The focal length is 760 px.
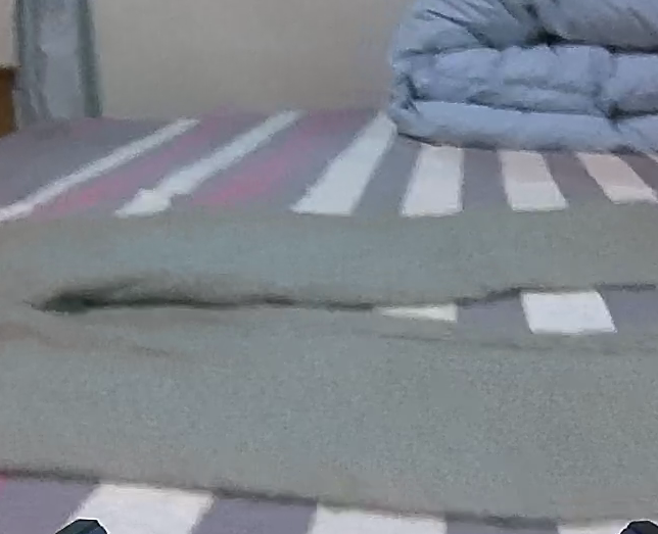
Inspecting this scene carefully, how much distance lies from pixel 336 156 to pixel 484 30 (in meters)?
0.267

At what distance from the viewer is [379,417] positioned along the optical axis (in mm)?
370

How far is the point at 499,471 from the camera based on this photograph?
1.053ft

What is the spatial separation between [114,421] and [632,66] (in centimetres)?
84.7

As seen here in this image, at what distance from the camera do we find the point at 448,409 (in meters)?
0.372

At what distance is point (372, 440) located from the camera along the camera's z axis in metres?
0.351

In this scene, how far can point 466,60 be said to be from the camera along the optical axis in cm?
99.5

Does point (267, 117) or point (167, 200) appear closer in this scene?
point (167, 200)

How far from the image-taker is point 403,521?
29.2 cm

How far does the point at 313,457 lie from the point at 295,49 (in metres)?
1.661

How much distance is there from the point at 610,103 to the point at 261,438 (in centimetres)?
79.2

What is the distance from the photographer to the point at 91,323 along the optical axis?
488 mm

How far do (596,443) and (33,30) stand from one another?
1.851 meters

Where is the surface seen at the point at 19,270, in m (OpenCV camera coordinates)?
(-0.265, -0.002, 0.617)

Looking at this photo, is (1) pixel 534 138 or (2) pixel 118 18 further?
(2) pixel 118 18

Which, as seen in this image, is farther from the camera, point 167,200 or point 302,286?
point 167,200

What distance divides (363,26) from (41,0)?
825 millimetres

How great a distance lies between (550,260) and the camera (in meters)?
0.559

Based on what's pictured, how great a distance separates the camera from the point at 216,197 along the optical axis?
81.1 cm

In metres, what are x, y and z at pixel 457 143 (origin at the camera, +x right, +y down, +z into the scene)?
(0.170, -0.167, 1.004)

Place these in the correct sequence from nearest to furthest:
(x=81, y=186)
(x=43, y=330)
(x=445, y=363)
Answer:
1. (x=445, y=363)
2. (x=43, y=330)
3. (x=81, y=186)

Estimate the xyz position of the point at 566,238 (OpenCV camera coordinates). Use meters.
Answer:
(0.193, -0.026, 0.603)

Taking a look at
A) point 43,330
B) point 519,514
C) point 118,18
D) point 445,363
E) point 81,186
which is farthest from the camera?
point 118,18
